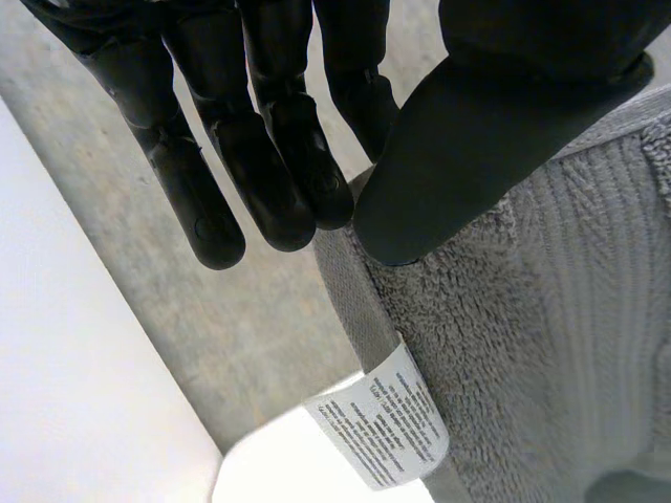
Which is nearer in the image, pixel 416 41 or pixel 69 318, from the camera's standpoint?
pixel 69 318

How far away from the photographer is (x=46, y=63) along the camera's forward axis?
2.093 ft

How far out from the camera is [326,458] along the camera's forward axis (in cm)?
55.2

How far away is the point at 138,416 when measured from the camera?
0.55m

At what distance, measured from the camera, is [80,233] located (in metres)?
0.66

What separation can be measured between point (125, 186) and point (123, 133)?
84mm

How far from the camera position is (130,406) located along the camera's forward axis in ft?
1.80

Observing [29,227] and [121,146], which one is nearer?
[29,227]

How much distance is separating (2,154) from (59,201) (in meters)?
0.10

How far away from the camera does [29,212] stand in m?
0.56

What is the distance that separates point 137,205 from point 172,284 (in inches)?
5.57

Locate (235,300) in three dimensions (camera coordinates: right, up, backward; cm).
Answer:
(-17.4, -7.8, -70.7)

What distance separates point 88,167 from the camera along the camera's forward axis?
2.169 feet

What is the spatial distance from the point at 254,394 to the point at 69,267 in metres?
0.36

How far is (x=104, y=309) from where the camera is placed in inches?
24.04

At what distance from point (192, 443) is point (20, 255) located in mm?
364

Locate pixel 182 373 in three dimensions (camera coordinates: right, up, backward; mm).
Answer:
(-265, -205, -708)

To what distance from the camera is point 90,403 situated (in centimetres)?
48.2

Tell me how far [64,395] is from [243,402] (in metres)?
0.32

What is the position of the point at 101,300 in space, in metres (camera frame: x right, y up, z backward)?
(-0.354, -0.068, -0.615)

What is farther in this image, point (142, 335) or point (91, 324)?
point (142, 335)
